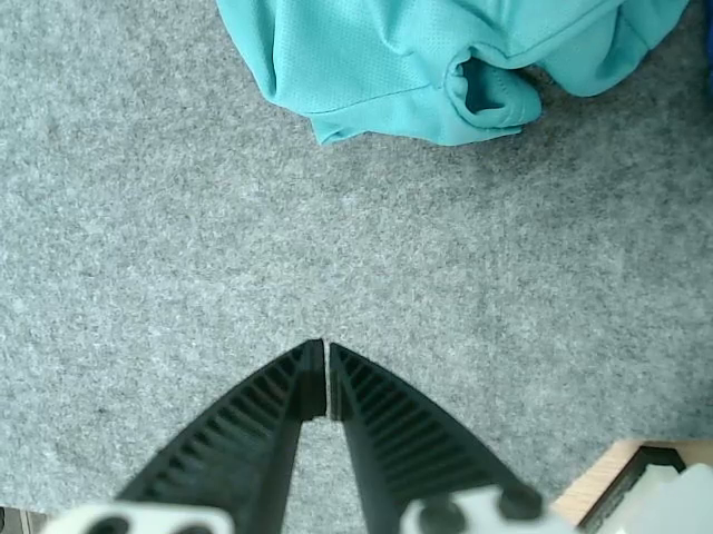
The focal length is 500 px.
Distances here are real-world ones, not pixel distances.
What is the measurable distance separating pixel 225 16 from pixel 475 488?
0.191 meters

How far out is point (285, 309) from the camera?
9.66 inches

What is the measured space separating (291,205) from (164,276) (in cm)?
8.2

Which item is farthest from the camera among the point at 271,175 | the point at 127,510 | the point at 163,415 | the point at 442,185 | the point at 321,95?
the point at 163,415

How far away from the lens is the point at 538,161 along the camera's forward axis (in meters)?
0.201

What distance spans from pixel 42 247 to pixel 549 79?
27.1 cm

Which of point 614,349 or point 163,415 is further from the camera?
point 163,415

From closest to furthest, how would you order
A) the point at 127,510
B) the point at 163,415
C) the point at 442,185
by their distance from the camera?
the point at 127,510 < the point at 442,185 < the point at 163,415

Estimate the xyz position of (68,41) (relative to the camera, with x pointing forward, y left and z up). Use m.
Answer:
(0.253, 0.144, 0.114)

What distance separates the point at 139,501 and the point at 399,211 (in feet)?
0.535

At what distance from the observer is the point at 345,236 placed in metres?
0.230

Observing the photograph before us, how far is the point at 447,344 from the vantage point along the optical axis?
22.5 cm

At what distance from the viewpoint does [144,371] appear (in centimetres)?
27.6

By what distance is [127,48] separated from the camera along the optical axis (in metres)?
0.244

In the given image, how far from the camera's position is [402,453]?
9.4cm

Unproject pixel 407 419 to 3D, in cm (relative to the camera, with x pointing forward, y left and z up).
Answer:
(10.3, -1.1, -3.1)

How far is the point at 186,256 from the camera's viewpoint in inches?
10.07

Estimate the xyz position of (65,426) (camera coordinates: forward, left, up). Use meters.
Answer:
(0.301, 0.172, -0.094)

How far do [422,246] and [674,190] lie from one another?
9.7 centimetres

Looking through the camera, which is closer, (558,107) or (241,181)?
(558,107)

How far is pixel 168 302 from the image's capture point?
0.264 m

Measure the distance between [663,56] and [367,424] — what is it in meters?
0.174

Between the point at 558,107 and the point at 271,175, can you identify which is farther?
the point at 271,175
